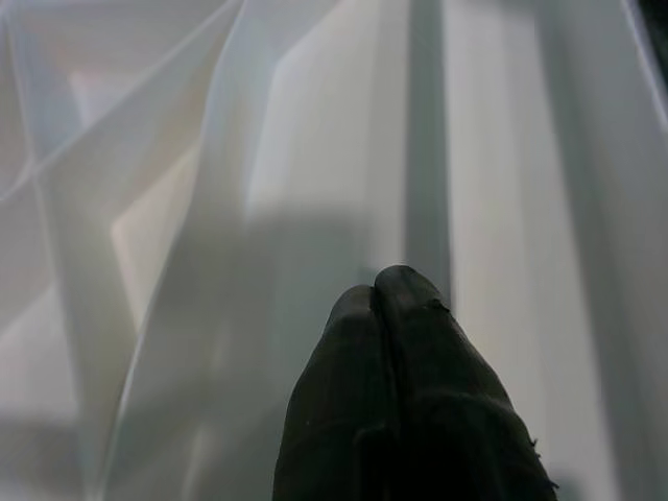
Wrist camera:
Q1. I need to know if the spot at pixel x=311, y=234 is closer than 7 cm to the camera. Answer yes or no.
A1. No.

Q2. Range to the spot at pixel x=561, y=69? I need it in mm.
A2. I'd estimate 156 mm.

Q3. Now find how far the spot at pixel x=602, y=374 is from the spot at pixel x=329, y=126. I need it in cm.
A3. Best guess: 11.5 cm.

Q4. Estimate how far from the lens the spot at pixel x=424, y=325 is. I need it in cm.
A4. About 7.0 cm.

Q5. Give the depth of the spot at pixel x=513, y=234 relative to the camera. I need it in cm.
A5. Approximately 13.3 cm.

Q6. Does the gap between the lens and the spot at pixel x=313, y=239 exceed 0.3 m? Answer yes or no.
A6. No.

